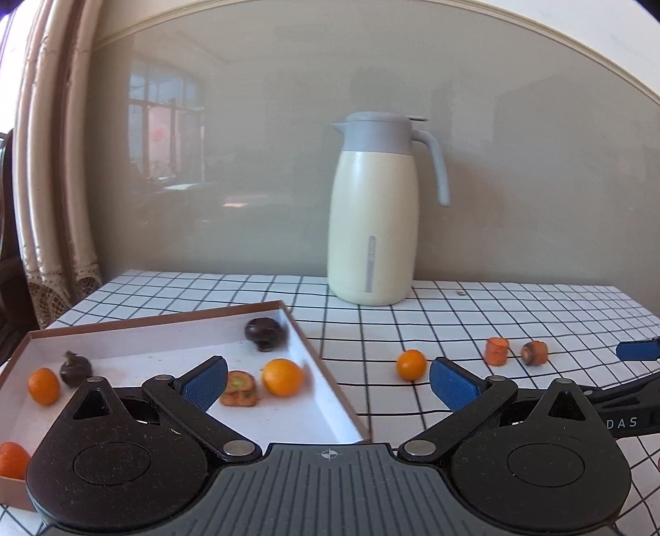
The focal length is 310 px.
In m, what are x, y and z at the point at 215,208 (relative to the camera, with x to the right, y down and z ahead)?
(-0.214, -0.144, 0.539)

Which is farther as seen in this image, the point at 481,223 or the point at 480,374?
the point at 481,223

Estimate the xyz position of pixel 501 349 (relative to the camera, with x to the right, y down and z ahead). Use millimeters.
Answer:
(194, 73, 306)

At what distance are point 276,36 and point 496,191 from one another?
0.497m

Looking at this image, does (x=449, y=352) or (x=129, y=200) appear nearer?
(x=449, y=352)

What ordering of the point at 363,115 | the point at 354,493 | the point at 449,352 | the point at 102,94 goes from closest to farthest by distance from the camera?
the point at 354,493 < the point at 449,352 < the point at 363,115 < the point at 102,94

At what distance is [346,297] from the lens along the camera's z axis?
0.454 metres

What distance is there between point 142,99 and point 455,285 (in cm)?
72.0

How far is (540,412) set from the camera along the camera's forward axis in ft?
0.214

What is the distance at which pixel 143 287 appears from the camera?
48.2 centimetres

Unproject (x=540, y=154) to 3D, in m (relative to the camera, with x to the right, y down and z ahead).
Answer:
(0.416, -0.257, 0.465)

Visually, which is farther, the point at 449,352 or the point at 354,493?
the point at 449,352

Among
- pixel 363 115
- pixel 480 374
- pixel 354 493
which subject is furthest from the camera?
pixel 363 115

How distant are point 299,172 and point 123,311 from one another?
0.373 meters

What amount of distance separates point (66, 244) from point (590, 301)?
1.095m

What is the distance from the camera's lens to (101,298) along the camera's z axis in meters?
0.433

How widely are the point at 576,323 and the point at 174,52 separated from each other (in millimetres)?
887

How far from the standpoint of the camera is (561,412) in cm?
7.1

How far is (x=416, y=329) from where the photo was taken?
0.390 metres

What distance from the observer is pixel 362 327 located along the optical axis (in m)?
0.396

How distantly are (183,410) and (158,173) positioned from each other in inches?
23.28

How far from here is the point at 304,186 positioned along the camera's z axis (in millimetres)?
521

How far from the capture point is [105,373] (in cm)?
26.1
